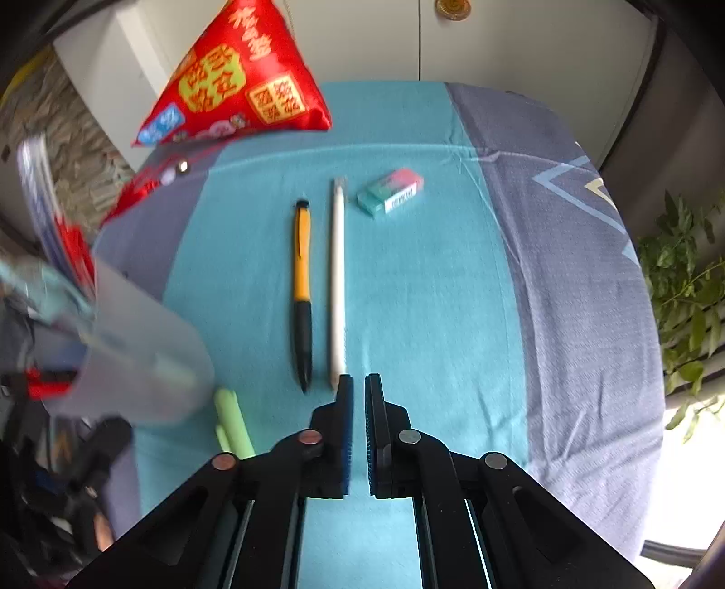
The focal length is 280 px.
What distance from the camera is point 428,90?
0.847 feet

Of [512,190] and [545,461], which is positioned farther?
[512,190]

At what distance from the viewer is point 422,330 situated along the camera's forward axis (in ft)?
0.502

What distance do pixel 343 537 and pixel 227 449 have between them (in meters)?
0.079

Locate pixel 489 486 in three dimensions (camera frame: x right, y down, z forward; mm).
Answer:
(36, 49, 60)

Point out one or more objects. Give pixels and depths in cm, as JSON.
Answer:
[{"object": "orange pen", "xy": [302, 290], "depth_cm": 16.5}, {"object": "green marker", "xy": [233, 421], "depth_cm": 13.3}, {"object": "table cloth", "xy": [431, 295], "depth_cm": 16.0}]

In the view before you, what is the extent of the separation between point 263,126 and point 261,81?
0.052 metres

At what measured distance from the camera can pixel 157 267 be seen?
7.56 inches

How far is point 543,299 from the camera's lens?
15.2cm

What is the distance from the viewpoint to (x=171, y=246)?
0.652ft

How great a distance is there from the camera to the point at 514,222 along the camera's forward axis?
0.573ft

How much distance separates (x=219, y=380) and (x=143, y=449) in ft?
0.293

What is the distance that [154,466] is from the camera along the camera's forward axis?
13.0cm

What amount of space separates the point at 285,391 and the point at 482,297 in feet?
0.416

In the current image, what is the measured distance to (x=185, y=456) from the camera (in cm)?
13.3

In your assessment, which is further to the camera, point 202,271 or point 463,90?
point 463,90

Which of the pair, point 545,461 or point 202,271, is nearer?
point 545,461

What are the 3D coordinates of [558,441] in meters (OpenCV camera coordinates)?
(0.114, 0.076, 0.118)
